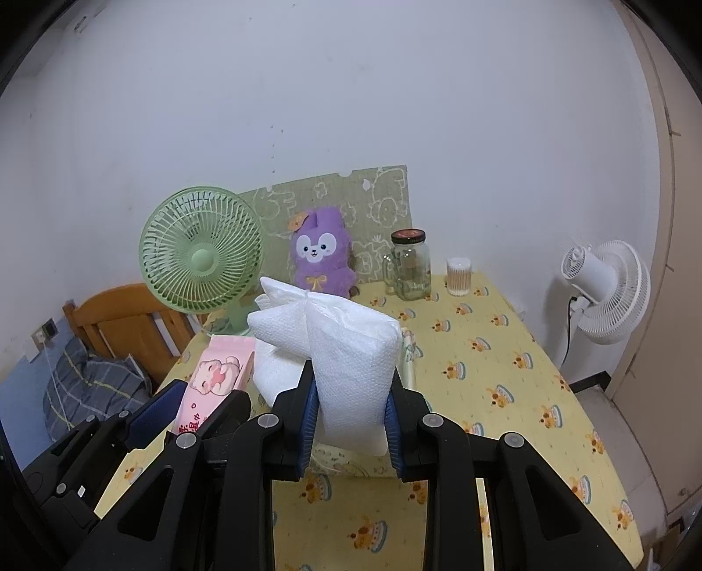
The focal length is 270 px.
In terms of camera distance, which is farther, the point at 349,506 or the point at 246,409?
the point at 349,506

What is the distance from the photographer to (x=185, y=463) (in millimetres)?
55

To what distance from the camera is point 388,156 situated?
0.55 m

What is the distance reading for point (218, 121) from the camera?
495 millimetres

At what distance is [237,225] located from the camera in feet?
1.30

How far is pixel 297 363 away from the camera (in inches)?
4.99

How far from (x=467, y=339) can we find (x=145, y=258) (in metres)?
0.55

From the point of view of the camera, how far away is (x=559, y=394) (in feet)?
0.92

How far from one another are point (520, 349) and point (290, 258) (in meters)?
0.56

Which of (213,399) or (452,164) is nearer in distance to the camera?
(213,399)

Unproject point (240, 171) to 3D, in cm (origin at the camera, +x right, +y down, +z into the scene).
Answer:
(-26.2, -31.3, 56.4)

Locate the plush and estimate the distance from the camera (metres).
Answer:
(320, 259), 0.564 metres

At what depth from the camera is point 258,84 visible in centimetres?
45.6

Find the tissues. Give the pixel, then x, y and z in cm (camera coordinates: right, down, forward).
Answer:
(351, 351), at (0.1, 1.7, 9.1)

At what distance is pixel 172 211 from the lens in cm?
33.3

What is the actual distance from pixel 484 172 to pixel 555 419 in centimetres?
55.5

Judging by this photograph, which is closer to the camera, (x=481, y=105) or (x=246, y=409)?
(x=246, y=409)

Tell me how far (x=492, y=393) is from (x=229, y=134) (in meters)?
0.75

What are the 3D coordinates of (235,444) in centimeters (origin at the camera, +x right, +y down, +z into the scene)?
(-3.3, 4.1, 6.5)
